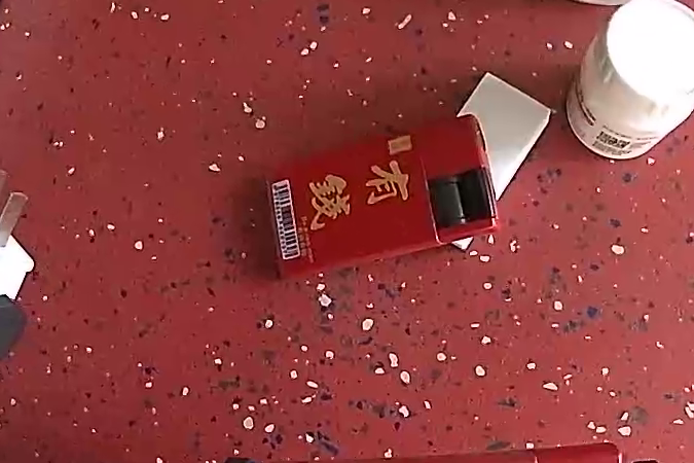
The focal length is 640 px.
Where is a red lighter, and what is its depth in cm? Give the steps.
Location: (404, 192)
Edges: (364, 141), (394, 254)
Size in pixels = √((394 − 364)² + (254 − 141)²) = 117 px
Real size ≈ 3.4 cm
Depth = focal length × real size ÷ size in pixels = 640 × 3.4 ÷ 117 = 18.6 cm
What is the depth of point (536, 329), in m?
0.193
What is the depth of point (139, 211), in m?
0.197
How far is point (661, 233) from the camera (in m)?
0.191
